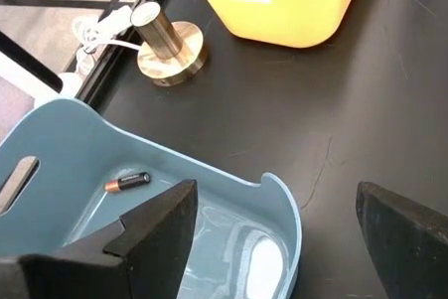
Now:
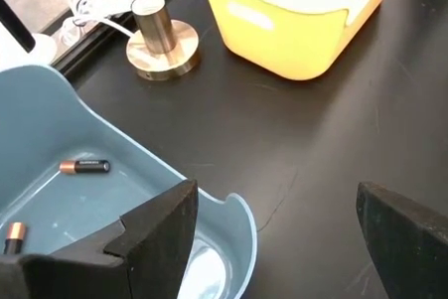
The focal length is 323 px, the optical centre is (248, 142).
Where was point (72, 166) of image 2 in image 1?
[115, 184]
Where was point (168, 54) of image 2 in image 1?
[177, 56]
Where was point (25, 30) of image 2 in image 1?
[51, 73]
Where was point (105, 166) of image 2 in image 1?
[146, 177]
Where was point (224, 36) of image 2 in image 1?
[226, 23]
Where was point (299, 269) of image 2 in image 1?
[355, 234]
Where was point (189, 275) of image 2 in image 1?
[247, 262]
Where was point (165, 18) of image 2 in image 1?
[165, 22]
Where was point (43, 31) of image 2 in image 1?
[66, 69]
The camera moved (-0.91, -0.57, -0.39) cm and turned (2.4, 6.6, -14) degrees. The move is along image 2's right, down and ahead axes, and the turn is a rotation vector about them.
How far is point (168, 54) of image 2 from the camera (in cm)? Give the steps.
Match in image 1: (177, 56)
Lens distortion: small
Without the rotation = (177, 56) rotated by (-2.4, -6.6, 14) degrees = (160, 49)
Disparity in x = 160 − 168 = -8 px, too small to triangulate
Depth ≈ 45.6 cm
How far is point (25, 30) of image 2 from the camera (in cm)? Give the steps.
Match in image 1: (51, 73)
Lens distortion: small
Without the rotation = (51, 73) rotated by (-2.4, -6.6, 14) degrees = (22, 29)
Disparity in x = 22 − 25 = -3 px, too small to triangulate
Depth ≈ 179.0 cm
